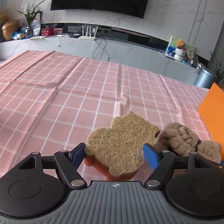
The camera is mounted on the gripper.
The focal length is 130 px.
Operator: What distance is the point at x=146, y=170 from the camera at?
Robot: 19.7 cm
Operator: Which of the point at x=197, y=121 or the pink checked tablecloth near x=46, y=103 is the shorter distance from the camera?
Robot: The pink checked tablecloth near x=46, y=103
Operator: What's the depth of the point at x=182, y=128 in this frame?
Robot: 20.7 cm
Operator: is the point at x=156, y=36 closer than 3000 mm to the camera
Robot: Yes
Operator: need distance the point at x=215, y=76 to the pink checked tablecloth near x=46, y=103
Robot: 176.1 cm
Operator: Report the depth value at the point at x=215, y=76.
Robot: 118.7 cm
